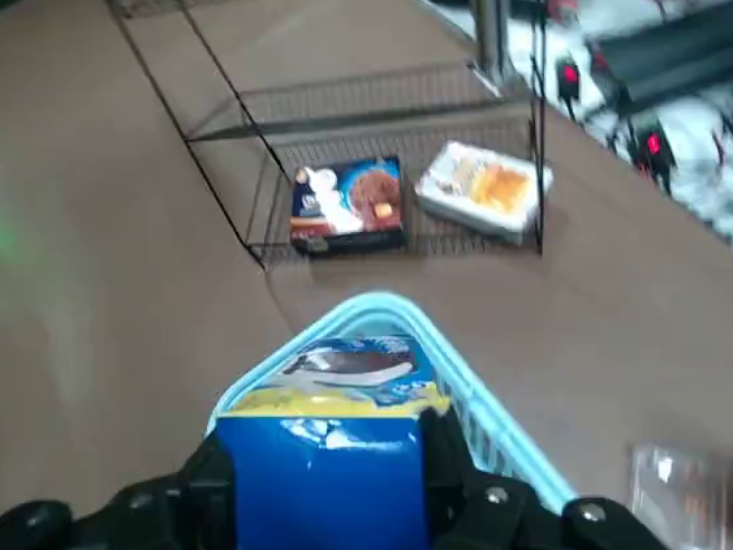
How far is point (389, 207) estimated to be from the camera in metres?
0.686

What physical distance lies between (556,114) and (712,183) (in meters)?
0.244

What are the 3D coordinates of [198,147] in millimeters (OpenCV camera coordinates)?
(-320, -242, 956)

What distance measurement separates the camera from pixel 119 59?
1206mm

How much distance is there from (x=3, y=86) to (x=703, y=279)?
5.139 ft

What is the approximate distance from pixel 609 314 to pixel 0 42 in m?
1.700

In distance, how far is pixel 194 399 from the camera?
0.681 m

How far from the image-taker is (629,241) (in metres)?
0.646

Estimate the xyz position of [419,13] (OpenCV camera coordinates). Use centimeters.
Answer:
(10.8, -53.1, 101.1)

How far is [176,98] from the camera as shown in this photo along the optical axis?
106.3cm

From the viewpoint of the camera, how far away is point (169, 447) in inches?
25.71

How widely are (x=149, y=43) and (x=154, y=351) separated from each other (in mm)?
849

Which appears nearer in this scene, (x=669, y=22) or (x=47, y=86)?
(x=669, y=22)

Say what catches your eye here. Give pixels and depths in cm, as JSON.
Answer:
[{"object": "Oreo cookies", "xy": [330, 473], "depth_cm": 11.7}]

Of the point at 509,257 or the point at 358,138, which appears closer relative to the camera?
the point at 509,257

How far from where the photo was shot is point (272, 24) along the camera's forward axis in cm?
112.3

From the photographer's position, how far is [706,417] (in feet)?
1.716

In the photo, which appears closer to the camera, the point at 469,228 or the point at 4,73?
the point at 469,228
